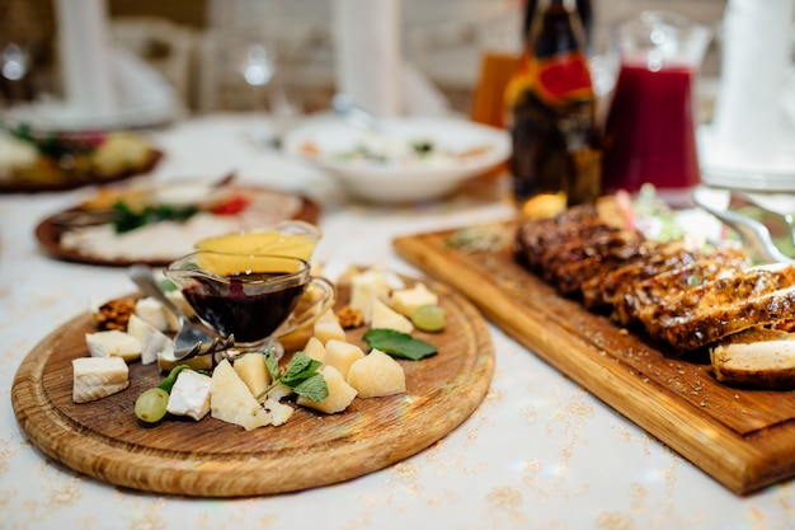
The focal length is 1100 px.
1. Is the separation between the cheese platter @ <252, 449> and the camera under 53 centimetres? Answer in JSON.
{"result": false}
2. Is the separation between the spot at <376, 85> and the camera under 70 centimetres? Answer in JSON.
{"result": false}
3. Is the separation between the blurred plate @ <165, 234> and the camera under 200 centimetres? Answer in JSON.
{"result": true}
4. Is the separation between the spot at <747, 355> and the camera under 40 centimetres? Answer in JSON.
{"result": false}
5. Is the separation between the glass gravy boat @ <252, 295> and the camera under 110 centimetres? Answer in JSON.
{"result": true}
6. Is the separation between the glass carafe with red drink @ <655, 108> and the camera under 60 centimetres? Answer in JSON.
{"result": false}
